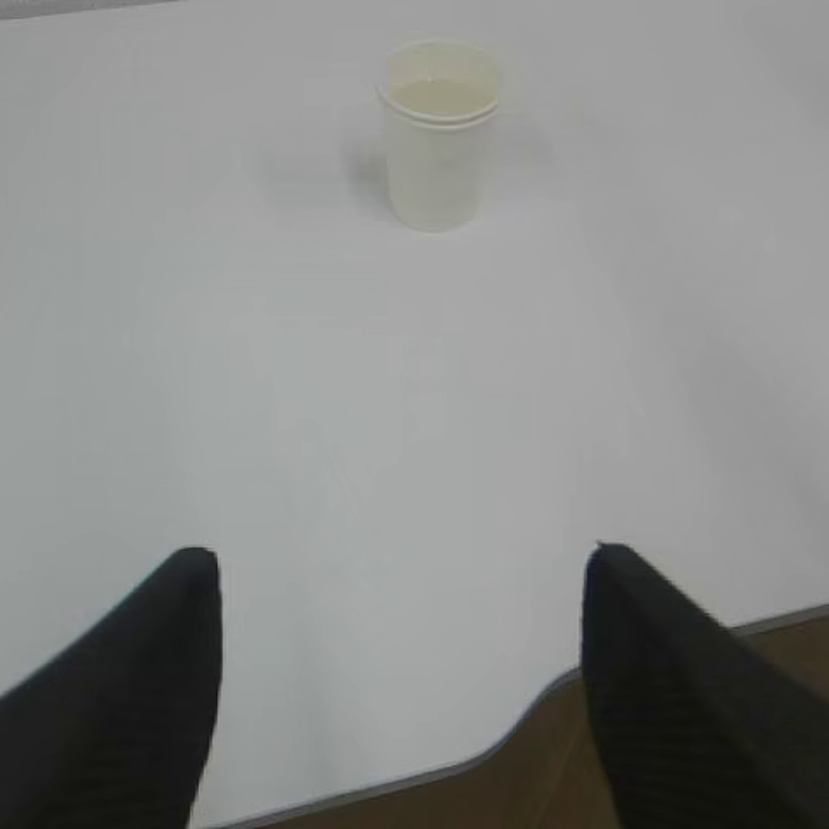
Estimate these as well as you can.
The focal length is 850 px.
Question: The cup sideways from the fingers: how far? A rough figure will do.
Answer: Estimate: 1 inch to the right.

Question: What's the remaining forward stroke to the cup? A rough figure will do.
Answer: Estimated 17 inches.

